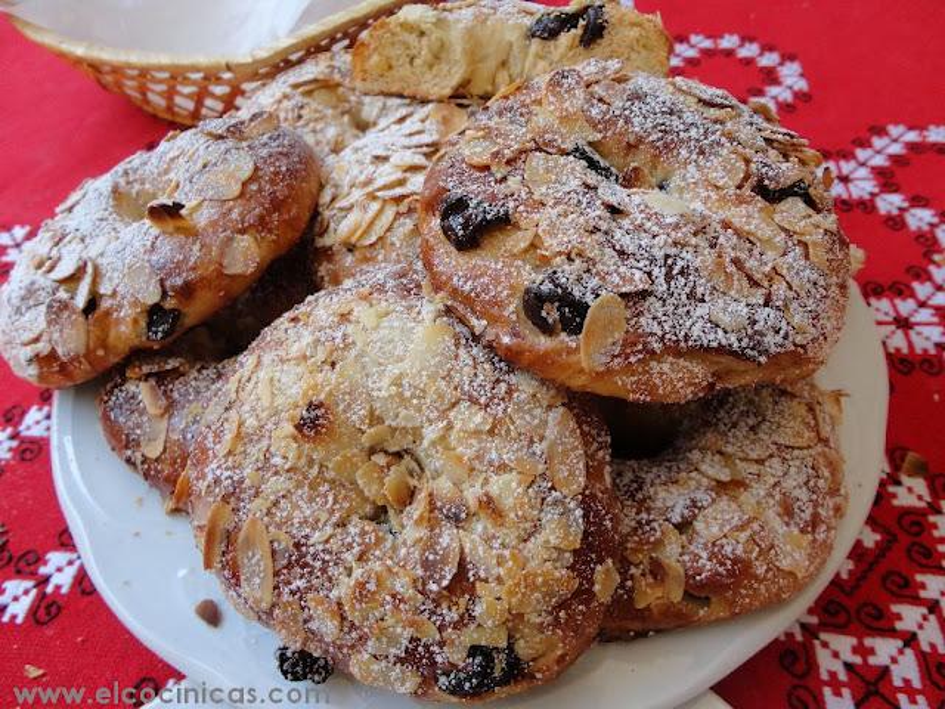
(1) What would you say the width of the almond-topped pastry at (405, 498) is?
Solution: 10.3cm
(2) wondering how long the sliced almond at (254, 563) is
Solution: 2.1cm
(3) What's the depth of the sliced almond at (254, 563) in this frame?
Solution: 30.9cm
